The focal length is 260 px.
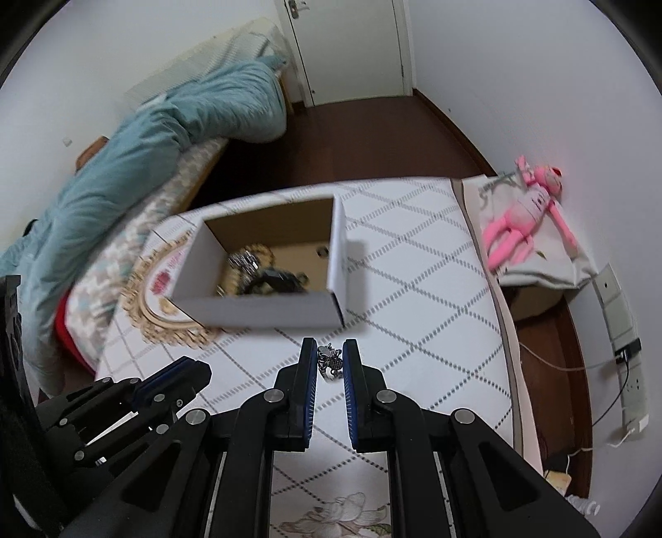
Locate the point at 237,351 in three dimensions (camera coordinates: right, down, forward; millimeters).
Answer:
(-100, 77, 261)

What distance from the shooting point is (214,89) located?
2.810 feet

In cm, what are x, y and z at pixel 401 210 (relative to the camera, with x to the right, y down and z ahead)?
(9.8, -9.6, 32.7)

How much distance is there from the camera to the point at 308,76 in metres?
1.573

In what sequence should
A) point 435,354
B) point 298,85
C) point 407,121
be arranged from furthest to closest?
point 298,85, point 407,121, point 435,354

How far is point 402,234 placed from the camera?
0.997 feet

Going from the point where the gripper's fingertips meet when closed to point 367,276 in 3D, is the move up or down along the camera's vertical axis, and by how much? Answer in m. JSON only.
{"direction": "up", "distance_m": 0.042}

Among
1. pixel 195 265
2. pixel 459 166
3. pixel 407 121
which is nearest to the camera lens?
pixel 195 265

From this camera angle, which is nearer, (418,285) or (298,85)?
(418,285)

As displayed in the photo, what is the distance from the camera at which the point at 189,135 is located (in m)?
0.609

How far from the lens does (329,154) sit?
125.6cm

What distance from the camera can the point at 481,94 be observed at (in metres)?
0.735

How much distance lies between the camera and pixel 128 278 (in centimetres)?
41.0

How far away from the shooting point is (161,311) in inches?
12.39

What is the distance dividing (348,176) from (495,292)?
39.09 inches

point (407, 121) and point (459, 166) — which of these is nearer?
point (459, 166)

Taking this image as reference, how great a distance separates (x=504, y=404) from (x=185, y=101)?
957mm

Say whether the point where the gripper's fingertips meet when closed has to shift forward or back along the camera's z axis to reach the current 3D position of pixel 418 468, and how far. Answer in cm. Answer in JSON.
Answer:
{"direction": "back", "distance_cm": 8.4}

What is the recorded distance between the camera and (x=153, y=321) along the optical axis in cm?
30.8

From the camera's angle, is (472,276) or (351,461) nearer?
(351,461)

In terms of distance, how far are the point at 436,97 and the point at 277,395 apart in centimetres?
187.7

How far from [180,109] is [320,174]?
748 mm

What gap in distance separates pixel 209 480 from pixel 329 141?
1.563m

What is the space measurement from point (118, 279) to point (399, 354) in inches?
20.71

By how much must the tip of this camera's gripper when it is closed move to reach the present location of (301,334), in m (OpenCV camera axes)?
(-0.030, 0.018, 0.129)

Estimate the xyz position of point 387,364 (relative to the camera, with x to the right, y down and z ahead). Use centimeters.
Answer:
(5.5, 7.8, 22.5)

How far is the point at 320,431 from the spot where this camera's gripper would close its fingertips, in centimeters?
12.3
